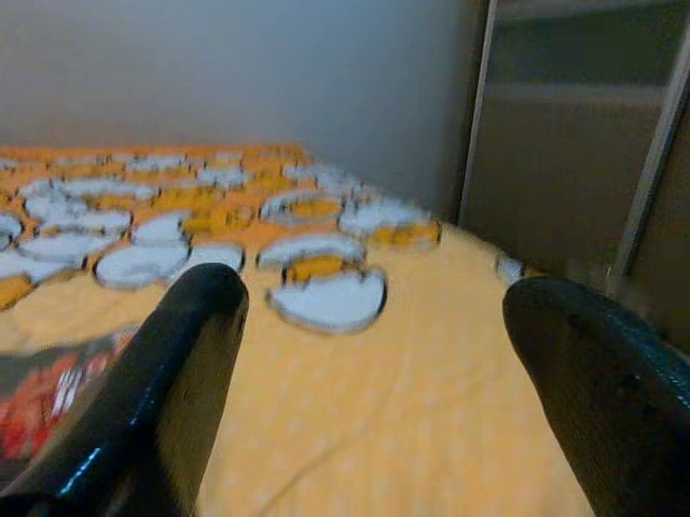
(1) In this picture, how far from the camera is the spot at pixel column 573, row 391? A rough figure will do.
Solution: Somewhere near 8 cm.
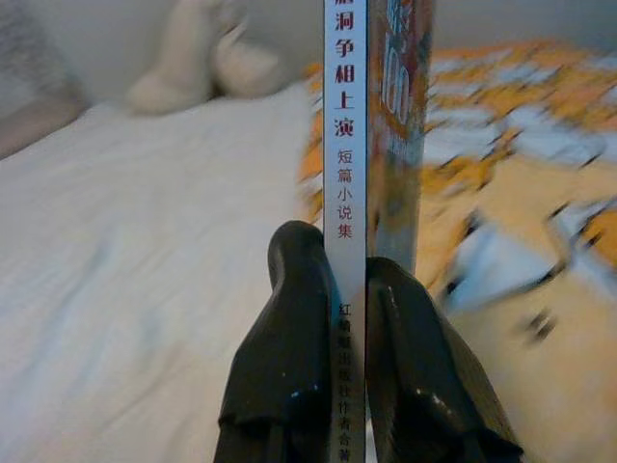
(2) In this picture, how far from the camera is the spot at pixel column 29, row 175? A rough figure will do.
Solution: Somewhere near 85 cm.
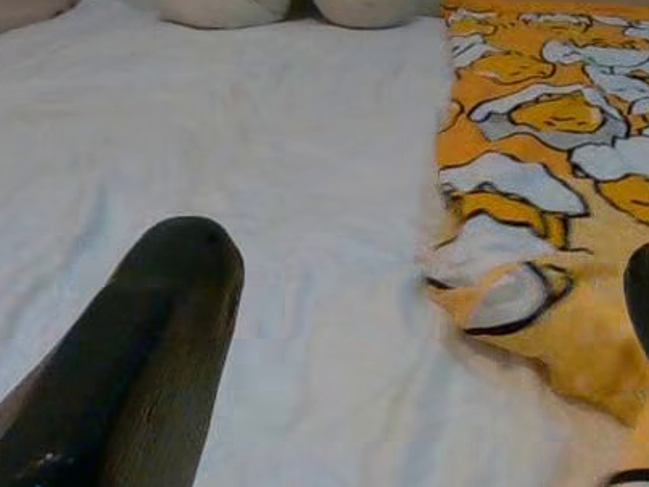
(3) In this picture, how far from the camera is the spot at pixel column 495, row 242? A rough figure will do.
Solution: Somewhere near 43 cm.
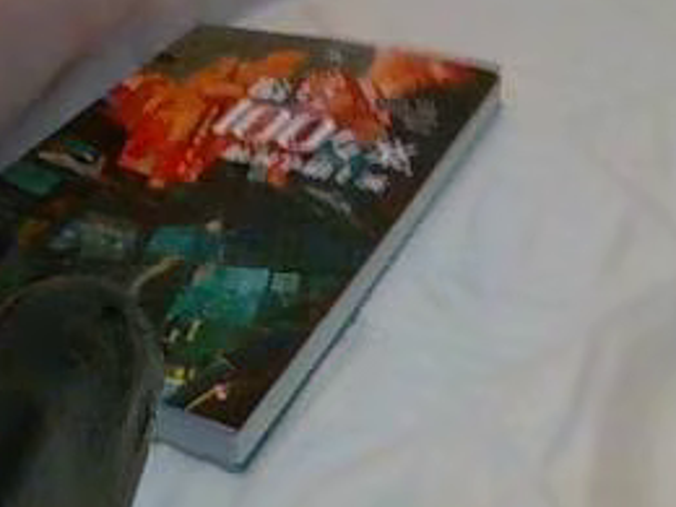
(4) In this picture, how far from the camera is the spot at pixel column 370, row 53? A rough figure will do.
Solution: Somewhere near 43 cm.
